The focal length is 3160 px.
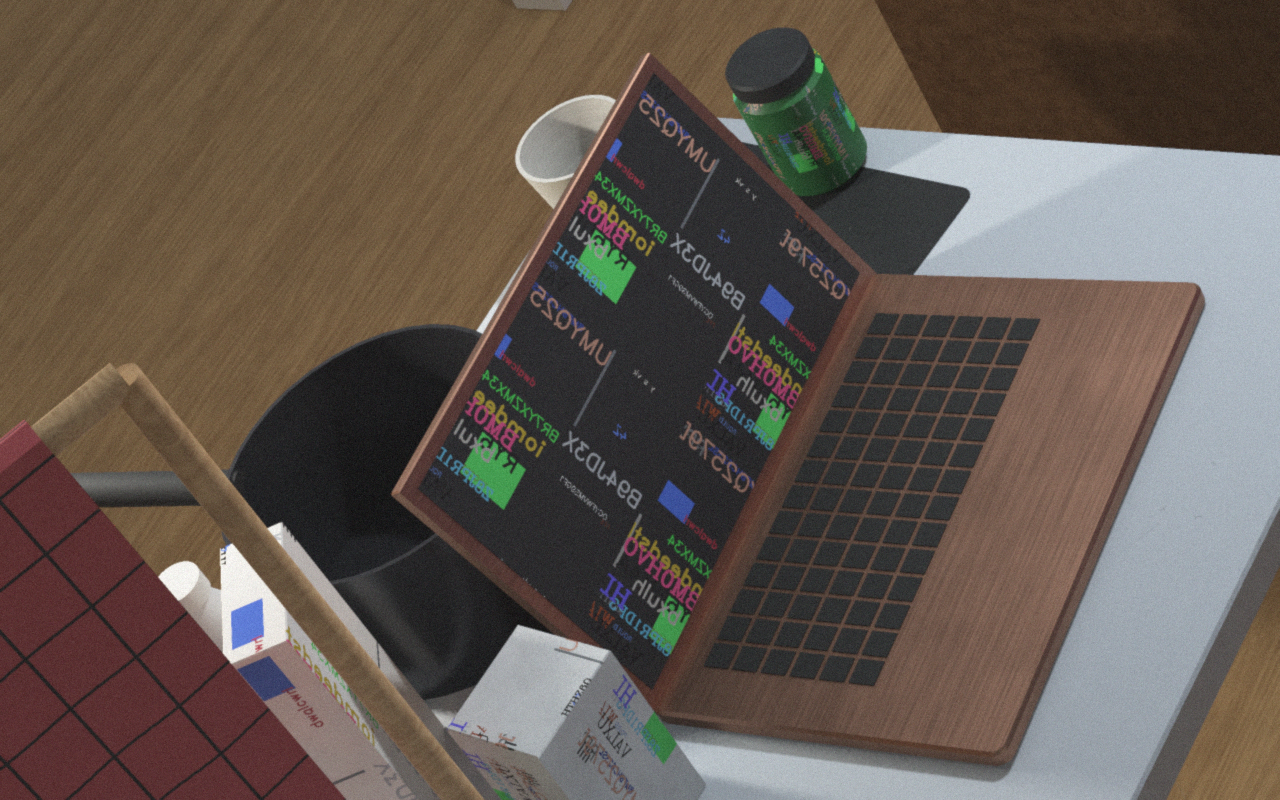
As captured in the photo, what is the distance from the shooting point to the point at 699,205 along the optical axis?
1.846 m

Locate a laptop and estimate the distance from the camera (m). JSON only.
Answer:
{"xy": [790, 450], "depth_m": 1.851}

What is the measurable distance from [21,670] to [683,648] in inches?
18.37

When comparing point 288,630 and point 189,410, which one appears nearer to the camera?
point 288,630

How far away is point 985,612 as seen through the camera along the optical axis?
170.1cm

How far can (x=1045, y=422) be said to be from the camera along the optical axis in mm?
1777

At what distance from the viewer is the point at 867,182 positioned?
2003mm

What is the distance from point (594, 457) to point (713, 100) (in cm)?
182.8

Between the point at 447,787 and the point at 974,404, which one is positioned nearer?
the point at 447,787

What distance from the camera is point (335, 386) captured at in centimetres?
193.7

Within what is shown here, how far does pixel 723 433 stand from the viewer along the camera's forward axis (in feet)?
5.987

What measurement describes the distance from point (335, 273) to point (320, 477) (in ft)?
5.589

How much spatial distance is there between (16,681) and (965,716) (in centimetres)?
51.1

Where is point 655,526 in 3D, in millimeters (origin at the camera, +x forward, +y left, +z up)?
(1781, -9, -71)

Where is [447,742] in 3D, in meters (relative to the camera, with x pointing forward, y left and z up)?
(1.832, 0.112, -0.199)

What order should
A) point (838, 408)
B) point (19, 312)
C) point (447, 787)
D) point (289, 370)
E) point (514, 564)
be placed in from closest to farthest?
point (447, 787)
point (514, 564)
point (838, 408)
point (289, 370)
point (19, 312)

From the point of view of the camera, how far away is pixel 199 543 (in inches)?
134.70

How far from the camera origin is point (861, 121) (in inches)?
134.31
